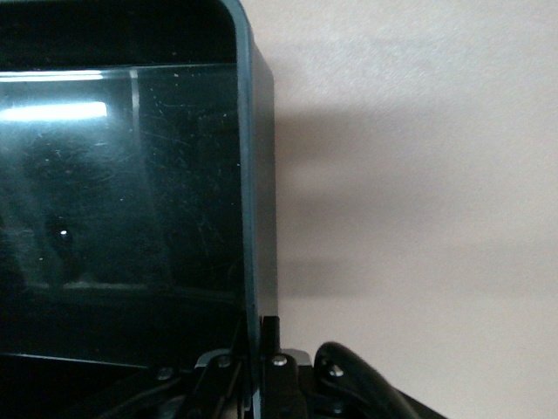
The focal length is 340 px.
Query: Can you tell if point (327,271) is closer to the camera than point (486,40)?
Result: no
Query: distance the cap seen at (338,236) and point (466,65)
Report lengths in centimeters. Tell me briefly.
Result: I can't tell, because I don't see any cap.
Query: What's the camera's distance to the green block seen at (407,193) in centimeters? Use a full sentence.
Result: I don't see the green block anywhere in the frame.
